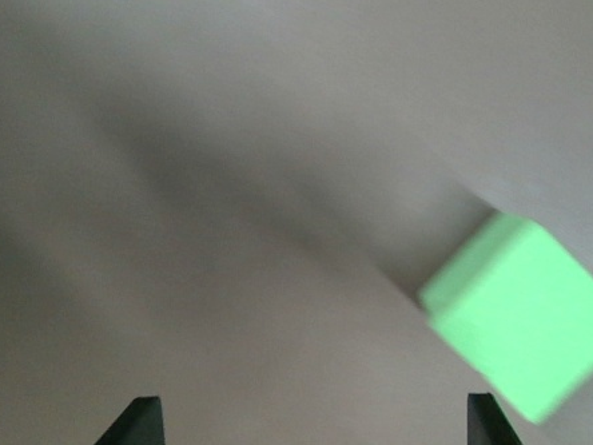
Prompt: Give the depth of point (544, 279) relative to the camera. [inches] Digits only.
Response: 7.9

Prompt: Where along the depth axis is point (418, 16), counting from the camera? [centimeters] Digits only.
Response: 26.1

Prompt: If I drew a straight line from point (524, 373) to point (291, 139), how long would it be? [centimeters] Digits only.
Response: 16.1

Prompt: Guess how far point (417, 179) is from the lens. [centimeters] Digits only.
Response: 26.6

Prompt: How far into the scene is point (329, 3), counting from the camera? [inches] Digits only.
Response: 10.6

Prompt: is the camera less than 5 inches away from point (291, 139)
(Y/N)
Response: N.

